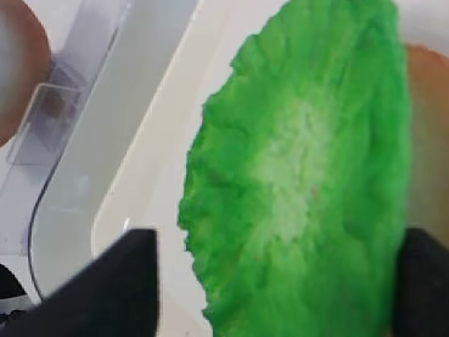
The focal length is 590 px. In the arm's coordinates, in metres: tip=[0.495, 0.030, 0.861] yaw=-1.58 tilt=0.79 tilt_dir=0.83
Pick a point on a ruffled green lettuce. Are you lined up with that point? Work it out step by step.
Ruffled green lettuce: pixel (303, 189)
Where the gripper would land if lowered vertically: (298, 265)
Error right in the image ≈ 0.001 m
Error up in the image ≈ 0.017 m
Image right, in the arm's axes = (cos(yaw), sin(yaw)) = (cos(-1.58), sin(-1.58)) = (-0.009, -1.000)
Image up, in the arm's axes = (-sin(yaw), cos(yaw)) = (1.000, -0.009)
Move = error right × image right + error up × image up = 0.001 × (-0.009, -1.000) + 0.017 × (1.000, -0.009) = (0.017, -0.001) m
Target = tip + move = (0.495, 0.030) + (0.017, -0.001) = (0.512, 0.029) m
Distance to move = √(0.017² + (-0.001)²) = 0.017 m
Lined up (within 0.02 m)? 0.017 < 0.02, so yes
